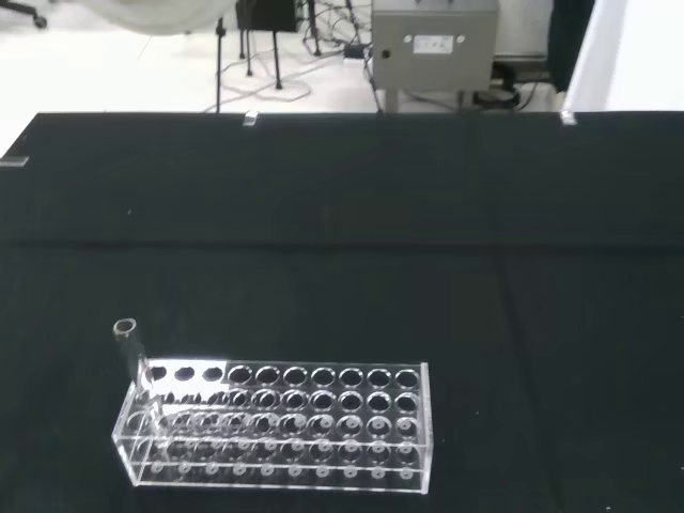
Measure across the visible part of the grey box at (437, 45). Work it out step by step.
Physical span ≈ 41.6 cm
Endpoints: (373, 45), (494, 45)
Apparent span = 494 − 373 = 121 px
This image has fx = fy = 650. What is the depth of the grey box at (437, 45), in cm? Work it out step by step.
Depth = focal length × physical span / apparent span = 650 × 41.6 / 121 = 223.5 cm
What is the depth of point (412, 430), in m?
0.561
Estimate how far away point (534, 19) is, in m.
2.459
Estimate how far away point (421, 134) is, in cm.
100.4
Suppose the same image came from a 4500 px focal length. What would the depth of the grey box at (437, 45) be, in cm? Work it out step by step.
Depth = focal length × physical span / apparent span = 4500 × 41.6 / 121 = 1547.1 cm
